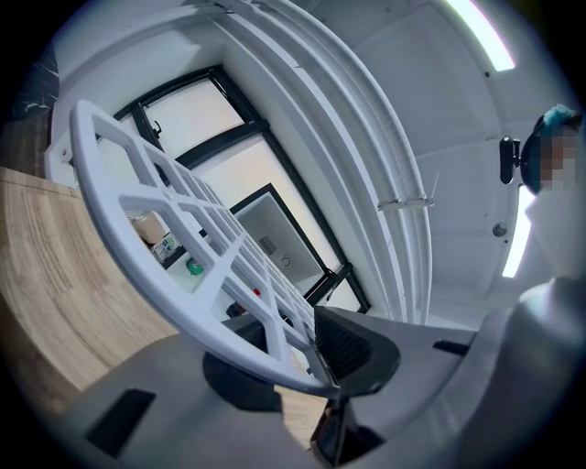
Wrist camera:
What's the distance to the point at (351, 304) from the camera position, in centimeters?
165.7 centimeters
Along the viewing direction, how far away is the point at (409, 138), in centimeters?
108.3 centimeters
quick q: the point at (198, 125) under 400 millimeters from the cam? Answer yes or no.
No
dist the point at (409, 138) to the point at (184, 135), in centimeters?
219.3 centimeters
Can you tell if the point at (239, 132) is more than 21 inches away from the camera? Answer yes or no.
Yes
